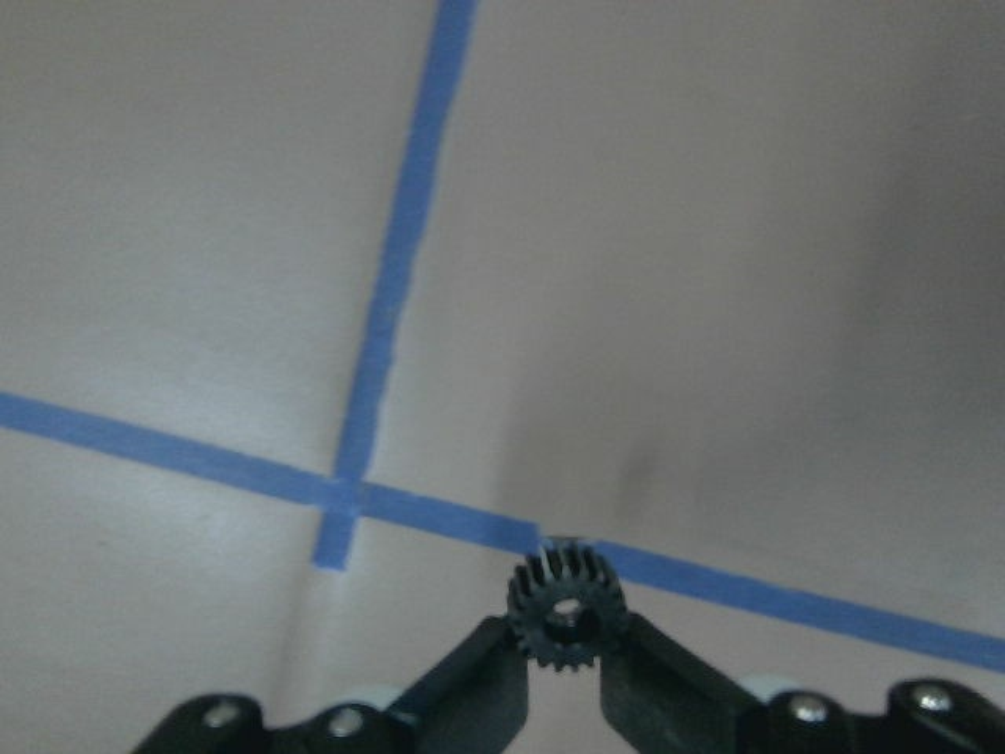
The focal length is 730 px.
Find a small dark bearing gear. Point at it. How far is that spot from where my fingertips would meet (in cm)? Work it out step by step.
Where the fingertips would meet: at (559, 640), depth ≈ 16.0 cm
Small dark bearing gear: at (567, 613), depth ≈ 13.4 cm
Forward = object depth − fingertip depth = 13.4 − 16.0 = -2.6 cm
Right of the fingertips ≈ 0.0 cm
Down from the fingertips ≈ -1.4 cm
Total distance = √(forward² + right² + down²) = √((-2.6)² + 0.0² + (-1.4)²) = 3.0 cm
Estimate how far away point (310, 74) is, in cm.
18.9
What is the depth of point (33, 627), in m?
0.21
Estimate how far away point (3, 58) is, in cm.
18.9
